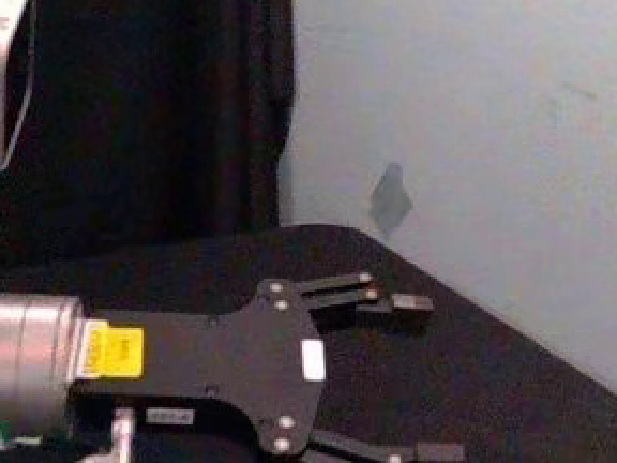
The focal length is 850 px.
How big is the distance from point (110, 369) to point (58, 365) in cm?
2.0

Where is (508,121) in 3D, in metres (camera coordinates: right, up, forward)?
(0.144, 0.078, 0.637)

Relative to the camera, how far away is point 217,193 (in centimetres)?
94.0

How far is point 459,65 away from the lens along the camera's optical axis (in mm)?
676

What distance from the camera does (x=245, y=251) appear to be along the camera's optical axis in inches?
30.96

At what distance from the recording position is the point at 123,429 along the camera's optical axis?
30.3cm

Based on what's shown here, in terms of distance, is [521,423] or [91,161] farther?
[91,161]

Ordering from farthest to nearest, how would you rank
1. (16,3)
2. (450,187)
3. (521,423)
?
(450,187) → (521,423) → (16,3)

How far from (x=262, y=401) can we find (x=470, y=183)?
412 mm

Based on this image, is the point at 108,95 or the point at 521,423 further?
the point at 108,95

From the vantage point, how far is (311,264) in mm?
762

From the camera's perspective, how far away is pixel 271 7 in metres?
0.898

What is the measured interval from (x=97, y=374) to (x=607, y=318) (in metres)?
0.382

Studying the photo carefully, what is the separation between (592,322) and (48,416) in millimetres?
403

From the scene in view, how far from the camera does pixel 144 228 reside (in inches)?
37.49

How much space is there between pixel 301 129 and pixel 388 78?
0.601 feet

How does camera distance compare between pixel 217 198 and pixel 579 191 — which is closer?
pixel 579 191

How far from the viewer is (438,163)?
2.358 feet

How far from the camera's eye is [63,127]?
88.2cm

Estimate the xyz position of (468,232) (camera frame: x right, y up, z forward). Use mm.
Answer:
(127, -2, 695)

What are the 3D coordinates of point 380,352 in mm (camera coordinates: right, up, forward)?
(51, -88, 612)

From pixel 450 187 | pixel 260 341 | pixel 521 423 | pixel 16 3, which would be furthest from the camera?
pixel 450 187

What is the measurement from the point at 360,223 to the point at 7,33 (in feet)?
2.118
